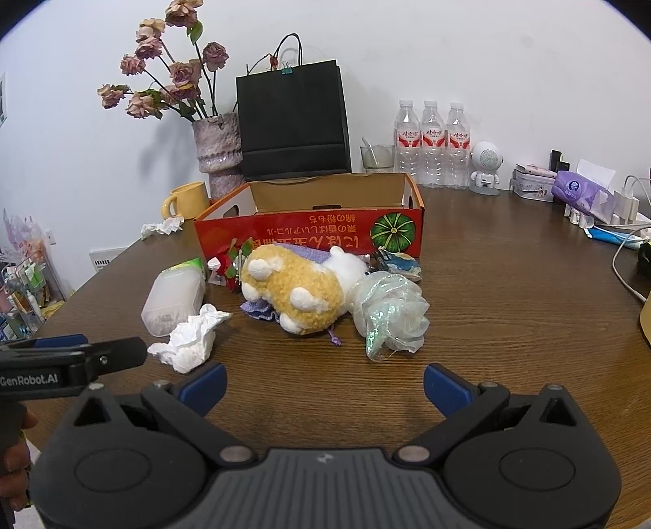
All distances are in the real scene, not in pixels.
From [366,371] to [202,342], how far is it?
15.2 cm

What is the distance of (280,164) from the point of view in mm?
679

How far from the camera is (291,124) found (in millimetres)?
623

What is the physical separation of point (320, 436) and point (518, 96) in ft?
2.858

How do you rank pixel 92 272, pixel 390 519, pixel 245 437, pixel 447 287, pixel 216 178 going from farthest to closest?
1. pixel 92 272
2. pixel 216 178
3. pixel 447 287
4. pixel 245 437
5. pixel 390 519

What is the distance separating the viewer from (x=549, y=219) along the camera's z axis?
0.508 meters

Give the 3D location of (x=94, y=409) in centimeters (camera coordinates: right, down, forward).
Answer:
(-6.9, 3.4, 6.5)

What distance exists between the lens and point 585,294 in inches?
11.55

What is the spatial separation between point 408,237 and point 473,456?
14.11 inches

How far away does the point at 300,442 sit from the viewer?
0.199 metres

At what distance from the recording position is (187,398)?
93 millimetres

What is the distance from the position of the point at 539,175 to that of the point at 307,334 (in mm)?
720

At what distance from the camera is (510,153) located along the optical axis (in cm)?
64.2

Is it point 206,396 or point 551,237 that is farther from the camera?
point 551,237

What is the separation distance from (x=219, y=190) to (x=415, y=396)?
28.71 inches

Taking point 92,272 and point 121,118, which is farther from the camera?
point 92,272

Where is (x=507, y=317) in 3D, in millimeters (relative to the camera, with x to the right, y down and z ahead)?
(196, 26, 283)

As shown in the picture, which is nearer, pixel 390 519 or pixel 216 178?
pixel 390 519

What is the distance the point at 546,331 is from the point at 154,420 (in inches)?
13.31

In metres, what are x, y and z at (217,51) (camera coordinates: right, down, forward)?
(-0.242, -0.542, 0.481)

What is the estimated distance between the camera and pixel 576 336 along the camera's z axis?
0.793ft

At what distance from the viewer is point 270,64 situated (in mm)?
575

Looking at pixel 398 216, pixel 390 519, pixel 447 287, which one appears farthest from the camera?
pixel 398 216
